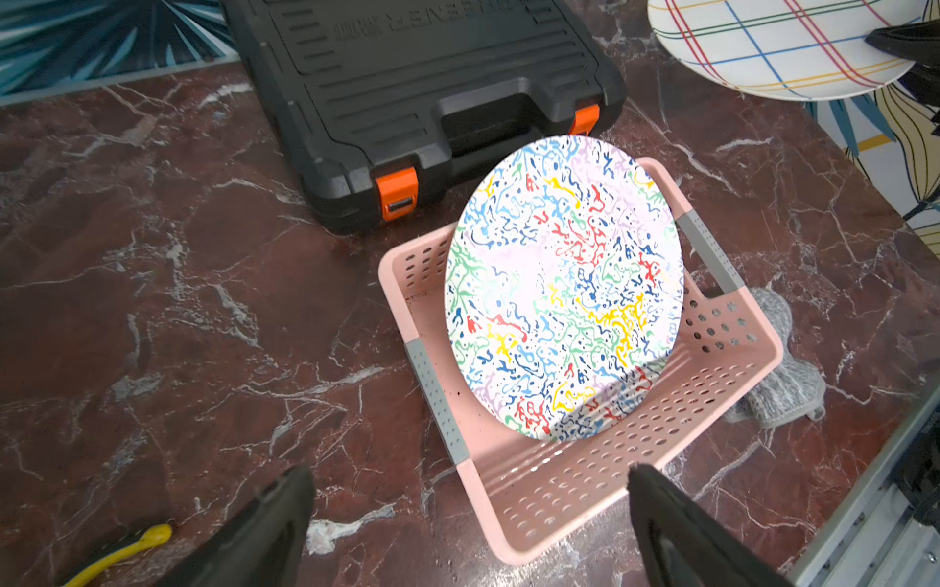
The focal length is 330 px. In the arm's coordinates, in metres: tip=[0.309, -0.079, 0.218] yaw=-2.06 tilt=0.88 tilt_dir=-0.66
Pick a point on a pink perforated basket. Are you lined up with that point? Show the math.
Pink perforated basket: at (558, 508)
Going straight down, the gripper lands at: (420, 452)
Error right in the image ≈ 0.093 m
Error up in the image ≈ -0.032 m
Image right, in the arm's axes = (cos(yaw), sin(yaw)) = (cos(-2.06), sin(-2.06)) = (-0.470, -0.883)
Image up, in the arm's axes = (-sin(yaw), cos(yaw)) = (0.883, -0.470)
Move = error right × image right + error up × image up = 0.093 × (-0.470, -0.883) + (-0.032) × (0.883, -0.470) = (-0.072, -0.067) m
Target = tip + move = (0.309, -0.079) + (-0.072, -0.067) = (0.237, -0.146) m
Length of the move = √((-0.072)² + (-0.067)²) = 0.098 m
Lined up (within 0.02 m)? 0.098 ≥ 0.02, so no
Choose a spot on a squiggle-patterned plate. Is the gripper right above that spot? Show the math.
Squiggle-patterned plate: at (565, 283)
Going straight down, the gripper lands at: (420, 452)
Error right in the image ≈ 0.120 m
Error up in the image ≈ 0.132 m
Image right, in the arm's axes = (cos(yaw), sin(yaw)) = (cos(-2.06), sin(-2.06)) = (-0.470, -0.883)
Image up, in the arm's axes = (-sin(yaw), cos(yaw)) = (0.883, -0.470)
Move = error right × image right + error up × image up = 0.120 × (-0.470, -0.883) + 0.132 × (0.883, -0.470) = (0.060, -0.168) m
Target = tip + move = (0.309, -0.079) + (0.060, -0.168) = (0.369, -0.247) m
Length of the move = √(0.060² + (-0.168)²) = 0.178 m
Lined up (within 0.02 m)? 0.178 ≥ 0.02, so no
